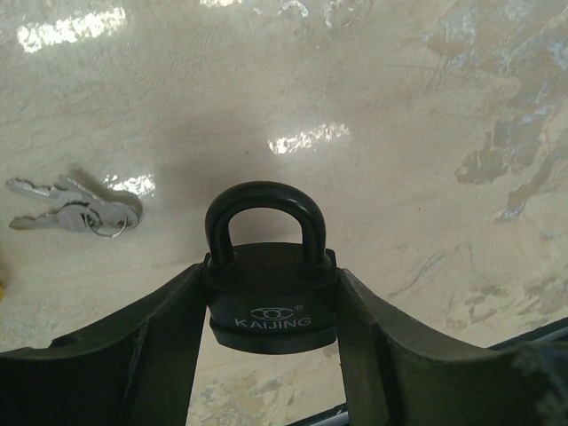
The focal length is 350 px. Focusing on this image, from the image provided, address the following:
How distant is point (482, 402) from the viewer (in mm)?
40

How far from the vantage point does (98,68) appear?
146 mm

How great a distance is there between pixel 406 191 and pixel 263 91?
0.347 feet

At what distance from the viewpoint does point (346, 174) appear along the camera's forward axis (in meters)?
0.20

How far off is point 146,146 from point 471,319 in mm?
277

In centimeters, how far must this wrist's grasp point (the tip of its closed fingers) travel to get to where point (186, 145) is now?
7.5

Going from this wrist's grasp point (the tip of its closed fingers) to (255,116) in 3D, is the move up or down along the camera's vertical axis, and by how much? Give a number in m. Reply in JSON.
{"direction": "up", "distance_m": 0.073}

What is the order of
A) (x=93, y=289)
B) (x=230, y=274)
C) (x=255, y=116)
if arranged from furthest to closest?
(x=93, y=289), (x=255, y=116), (x=230, y=274)

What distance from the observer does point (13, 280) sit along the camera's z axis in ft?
0.59

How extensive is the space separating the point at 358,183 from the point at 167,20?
4.90 inches

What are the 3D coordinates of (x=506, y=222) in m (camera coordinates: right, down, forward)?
(0.154, 0.005, 0.244)

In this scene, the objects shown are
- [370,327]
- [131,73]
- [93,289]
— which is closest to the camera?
[370,327]

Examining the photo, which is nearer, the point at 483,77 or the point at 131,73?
the point at 131,73

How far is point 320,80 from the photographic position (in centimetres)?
17.0

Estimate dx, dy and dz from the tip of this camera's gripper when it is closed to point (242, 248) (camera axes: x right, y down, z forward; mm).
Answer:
(-11, -11, -9)

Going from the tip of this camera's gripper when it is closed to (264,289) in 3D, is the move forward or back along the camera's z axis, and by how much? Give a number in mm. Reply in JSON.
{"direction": "back", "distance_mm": 24}

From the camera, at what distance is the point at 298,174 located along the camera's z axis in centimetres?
19.0

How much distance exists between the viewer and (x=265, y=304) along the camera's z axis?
125mm

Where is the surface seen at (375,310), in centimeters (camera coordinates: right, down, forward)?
(2.4, 2.6, 9.5)

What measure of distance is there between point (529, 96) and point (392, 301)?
157 millimetres

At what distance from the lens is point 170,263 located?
0.20m

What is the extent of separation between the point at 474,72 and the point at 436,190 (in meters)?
0.07

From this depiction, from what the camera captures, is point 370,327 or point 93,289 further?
point 93,289

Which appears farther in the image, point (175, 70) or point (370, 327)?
point (175, 70)

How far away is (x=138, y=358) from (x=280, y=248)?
0.230ft

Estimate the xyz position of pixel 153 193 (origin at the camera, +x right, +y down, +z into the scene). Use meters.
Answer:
(-0.070, -0.012, 0.176)

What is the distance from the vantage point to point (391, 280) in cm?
24.2
